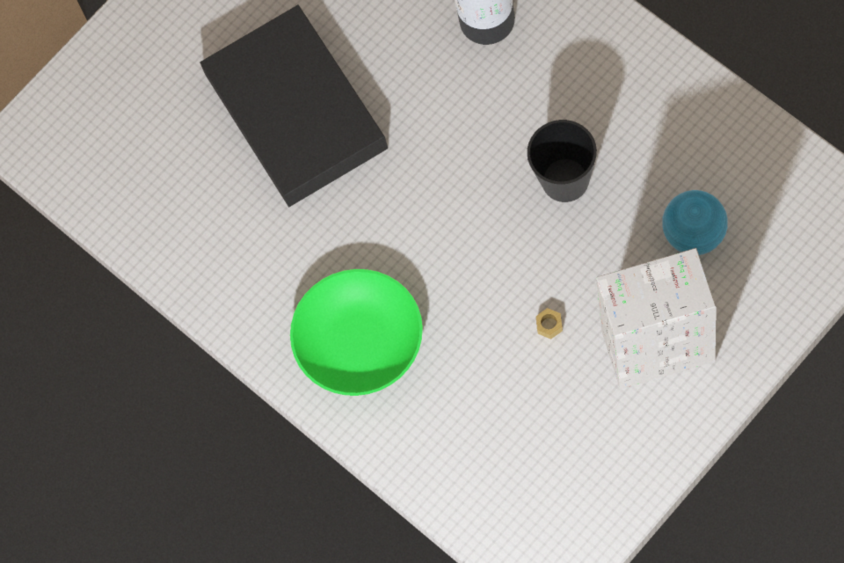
The point at (386, 362) lies at roughly 2.72 meters from the camera.
The straight-line distance between the box at (658, 318) and the bowl at (356, 332) is 0.36 meters.
A straight line from the point at (285, 428) to the cup at (563, 158) would be 0.96 meters long.
